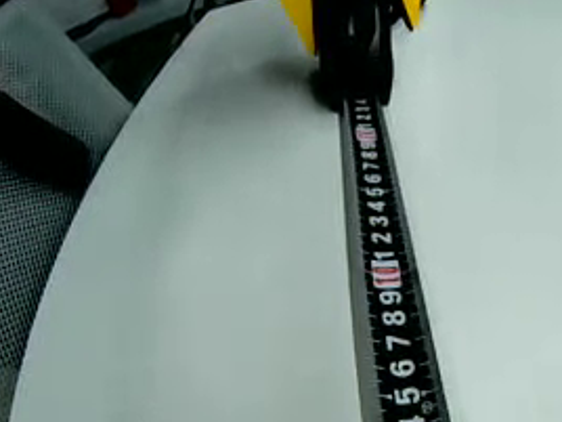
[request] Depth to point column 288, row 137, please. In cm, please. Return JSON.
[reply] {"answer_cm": 26.8}
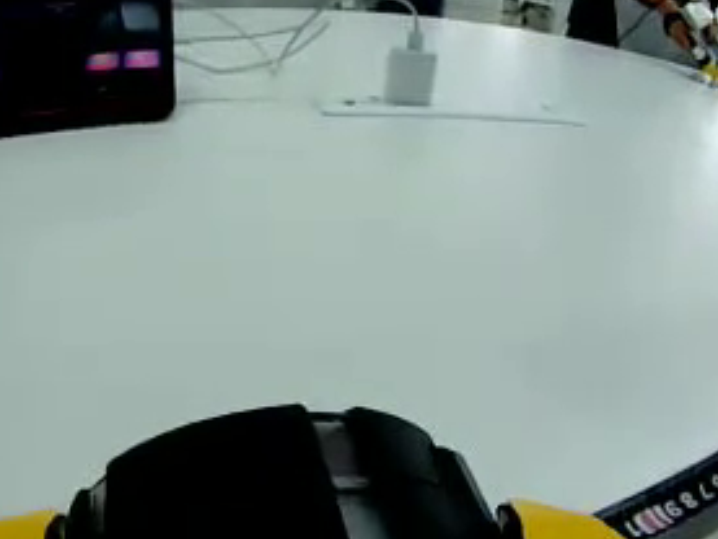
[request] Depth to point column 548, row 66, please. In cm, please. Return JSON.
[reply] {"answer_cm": 81.9}
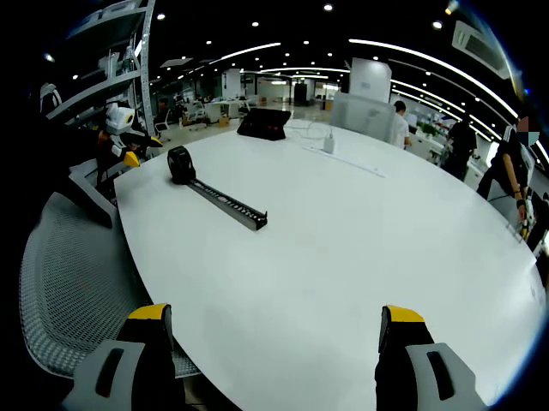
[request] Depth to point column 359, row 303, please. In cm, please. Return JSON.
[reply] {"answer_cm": 18.5}
